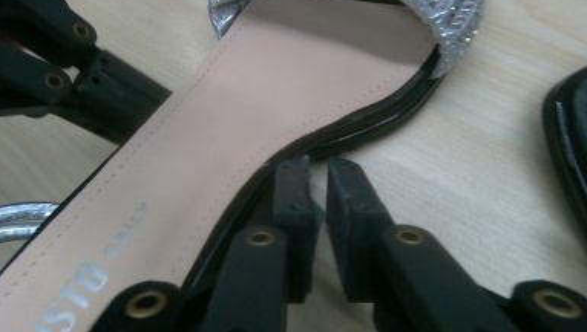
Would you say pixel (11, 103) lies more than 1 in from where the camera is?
yes

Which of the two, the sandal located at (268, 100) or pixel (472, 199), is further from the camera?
the sandal located at (268, 100)

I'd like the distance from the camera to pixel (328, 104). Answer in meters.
0.126 m

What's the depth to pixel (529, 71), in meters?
0.118 m

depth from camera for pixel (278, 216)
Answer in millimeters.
73 mm

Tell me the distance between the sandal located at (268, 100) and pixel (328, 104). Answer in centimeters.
2.3 cm

